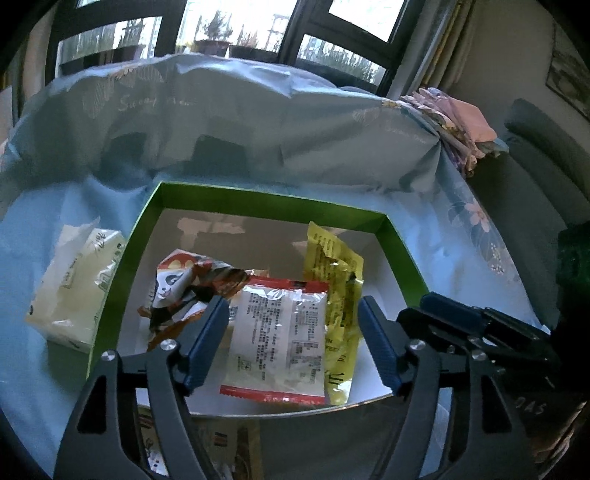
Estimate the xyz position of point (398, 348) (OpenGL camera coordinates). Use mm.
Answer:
(38, -40, -72)

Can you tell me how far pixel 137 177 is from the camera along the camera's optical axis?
0.917 ft

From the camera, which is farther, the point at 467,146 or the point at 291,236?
the point at 467,146

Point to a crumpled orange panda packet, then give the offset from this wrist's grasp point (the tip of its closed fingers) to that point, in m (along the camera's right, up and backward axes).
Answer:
[181, 291], offset (-0.068, 0.005, 0.011)

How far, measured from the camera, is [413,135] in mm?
515

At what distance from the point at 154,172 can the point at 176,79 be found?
179mm

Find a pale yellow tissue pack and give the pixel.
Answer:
(77, 291)

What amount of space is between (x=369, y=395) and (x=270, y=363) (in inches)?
4.36

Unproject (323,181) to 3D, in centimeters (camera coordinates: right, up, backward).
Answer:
(5.3, 11.5, -42.1)

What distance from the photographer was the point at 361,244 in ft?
0.936

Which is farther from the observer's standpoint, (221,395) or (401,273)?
(401,273)

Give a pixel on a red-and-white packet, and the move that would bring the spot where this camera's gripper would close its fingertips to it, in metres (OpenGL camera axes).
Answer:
[277,332], offset (-0.013, -0.029, -0.019)

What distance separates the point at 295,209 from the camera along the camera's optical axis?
0.247 m

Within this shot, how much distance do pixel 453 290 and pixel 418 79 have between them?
1.184 m

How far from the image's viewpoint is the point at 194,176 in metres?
0.340

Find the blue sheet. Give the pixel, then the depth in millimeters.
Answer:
[257, 118], 366 millimeters

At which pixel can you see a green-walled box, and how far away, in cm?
[257, 199], 23.2 cm

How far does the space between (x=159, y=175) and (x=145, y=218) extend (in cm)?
17.6

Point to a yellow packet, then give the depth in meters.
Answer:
(339, 280), 0.186 meters

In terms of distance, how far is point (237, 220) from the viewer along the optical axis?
24.4cm

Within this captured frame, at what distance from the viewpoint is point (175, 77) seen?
28.1 centimetres

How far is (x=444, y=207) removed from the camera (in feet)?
1.736

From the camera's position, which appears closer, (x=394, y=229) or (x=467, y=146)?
(x=394, y=229)
